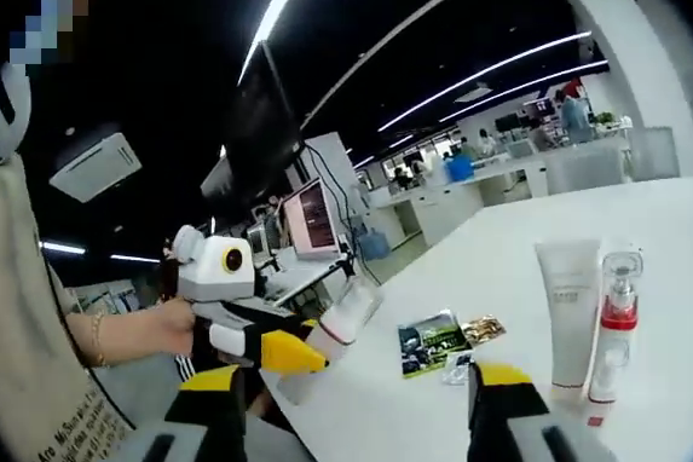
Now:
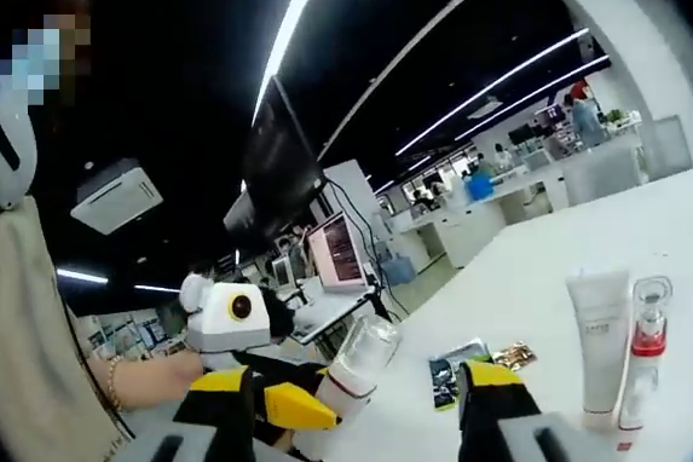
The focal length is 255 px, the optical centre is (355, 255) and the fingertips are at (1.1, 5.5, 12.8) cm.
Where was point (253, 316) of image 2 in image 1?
[243, 269]
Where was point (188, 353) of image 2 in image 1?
[177, 303]
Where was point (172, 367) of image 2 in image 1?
[159, 317]
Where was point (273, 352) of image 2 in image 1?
[259, 304]
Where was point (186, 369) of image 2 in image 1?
[175, 319]
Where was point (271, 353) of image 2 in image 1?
[257, 305]
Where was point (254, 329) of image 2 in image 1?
[243, 281]
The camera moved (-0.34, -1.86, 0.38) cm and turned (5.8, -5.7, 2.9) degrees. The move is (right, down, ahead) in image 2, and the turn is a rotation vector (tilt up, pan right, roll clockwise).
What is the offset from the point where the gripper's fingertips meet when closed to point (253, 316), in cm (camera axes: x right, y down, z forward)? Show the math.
Match in image 1: (243, 269)
Lens distortion: too large to triangulate
Depth by eye ≈ 22.4 cm
Right of the camera ≈ -9.8 cm
Down from the camera ≈ 5.8 cm
Offset = (right, down, depth) − fingertips = (-9.8, 5.8, 22.4) − (1.1, 5.5, 12.8) = (-10.9, 0.3, 9.6) cm
Between the fingers? no
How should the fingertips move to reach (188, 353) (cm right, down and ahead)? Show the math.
Match in image 1: (177, 303)
Lens distortion: too large to triangulate
Depth by eye ≈ 19.8 cm
Right of the camera ≈ -16.6 cm
Down from the camera ≈ 9.7 cm
Offset = (right, down, depth) − fingertips = (-16.6, 9.7, 19.8) − (1.1, 5.5, 12.8) = (-17.7, 4.2, 7.0) cm
Between the fingers? no
